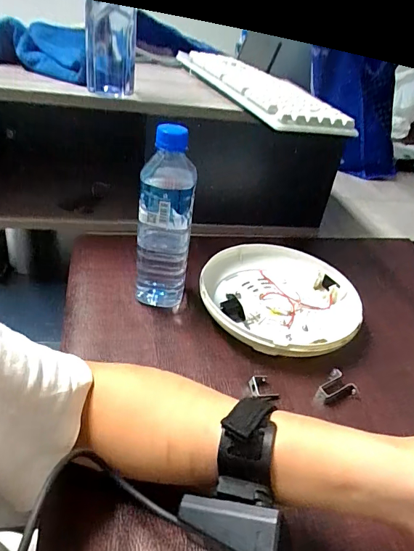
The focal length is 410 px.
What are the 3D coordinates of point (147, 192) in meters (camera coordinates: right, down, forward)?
(-0.064, -0.089, 0.440)

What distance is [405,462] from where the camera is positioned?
0.24 m

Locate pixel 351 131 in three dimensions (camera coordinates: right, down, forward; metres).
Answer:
(0.194, -0.193, 0.550)

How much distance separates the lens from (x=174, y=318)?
515 mm

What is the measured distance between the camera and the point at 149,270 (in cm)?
50.3

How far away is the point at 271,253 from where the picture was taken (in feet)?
1.98

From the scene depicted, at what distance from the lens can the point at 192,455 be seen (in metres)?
0.29

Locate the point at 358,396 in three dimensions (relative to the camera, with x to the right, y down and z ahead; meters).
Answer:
(0.166, 0.133, 0.452)

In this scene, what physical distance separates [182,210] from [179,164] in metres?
0.06

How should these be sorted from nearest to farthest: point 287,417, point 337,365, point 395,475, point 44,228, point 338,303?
point 395,475 < point 287,417 < point 337,365 < point 338,303 < point 44,228

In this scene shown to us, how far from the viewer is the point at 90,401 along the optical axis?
0.30m

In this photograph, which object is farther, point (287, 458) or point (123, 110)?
point (123, 110)

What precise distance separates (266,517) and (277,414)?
0.209 feet

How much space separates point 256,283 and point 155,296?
0.472ft

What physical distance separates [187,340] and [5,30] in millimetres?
527

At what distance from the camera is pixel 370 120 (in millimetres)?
1109

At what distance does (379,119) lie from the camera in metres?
1.14

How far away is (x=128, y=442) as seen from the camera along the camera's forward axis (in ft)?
0.96

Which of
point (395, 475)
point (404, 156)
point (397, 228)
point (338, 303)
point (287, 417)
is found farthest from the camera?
point (404, 156)

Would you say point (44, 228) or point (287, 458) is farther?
point (44, 228)

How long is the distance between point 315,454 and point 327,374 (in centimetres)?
20.7

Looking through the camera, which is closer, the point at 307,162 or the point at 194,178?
the point at 194,178

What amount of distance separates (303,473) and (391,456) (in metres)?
0.05
